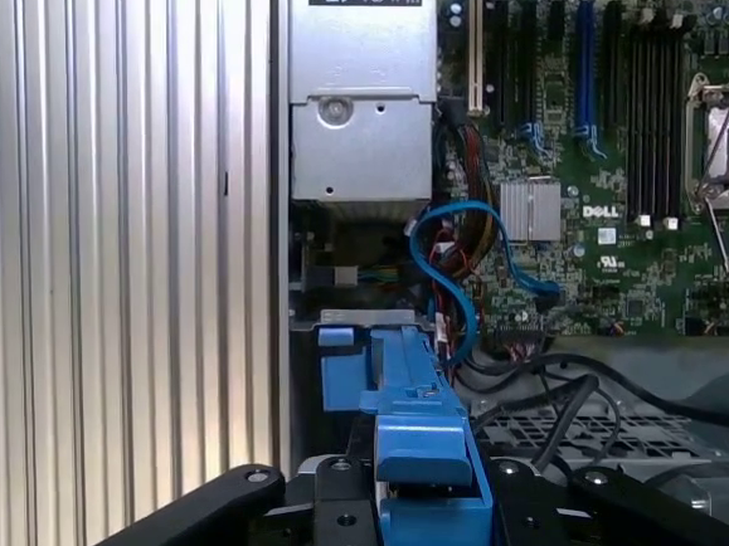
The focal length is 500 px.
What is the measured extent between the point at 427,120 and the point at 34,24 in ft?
1.16

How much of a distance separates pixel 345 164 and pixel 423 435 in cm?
14.7

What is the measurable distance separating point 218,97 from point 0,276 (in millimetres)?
223

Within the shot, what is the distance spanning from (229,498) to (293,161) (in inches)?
6.25

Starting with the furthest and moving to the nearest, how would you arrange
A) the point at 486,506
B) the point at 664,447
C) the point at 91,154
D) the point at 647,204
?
the point at 91,154
the point at 647,204
the point at 664,447
the point at 486,506

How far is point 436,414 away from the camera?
113 mm

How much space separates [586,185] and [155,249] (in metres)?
0.33

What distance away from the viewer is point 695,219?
37.0 cm

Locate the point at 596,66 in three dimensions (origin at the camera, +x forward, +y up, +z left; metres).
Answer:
(0.365, 0.152, -0.171)

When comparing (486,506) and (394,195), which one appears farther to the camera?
(394,195)

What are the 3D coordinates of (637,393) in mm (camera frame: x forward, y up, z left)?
(371, -91, -206)

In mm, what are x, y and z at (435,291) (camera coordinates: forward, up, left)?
(313, -12, -44)

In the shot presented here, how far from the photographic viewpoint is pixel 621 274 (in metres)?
0.37

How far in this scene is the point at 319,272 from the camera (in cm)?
25.6

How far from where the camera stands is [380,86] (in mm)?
223

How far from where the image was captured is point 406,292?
1.080ft

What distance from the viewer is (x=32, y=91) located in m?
0.39

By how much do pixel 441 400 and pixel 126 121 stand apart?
0.37 m

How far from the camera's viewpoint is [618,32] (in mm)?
363

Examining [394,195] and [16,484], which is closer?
[394,195]

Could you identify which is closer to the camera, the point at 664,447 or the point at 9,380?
the point at 664,447

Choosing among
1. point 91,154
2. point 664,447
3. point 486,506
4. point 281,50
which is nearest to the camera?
point 486,506

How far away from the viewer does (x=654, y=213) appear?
36.5cm
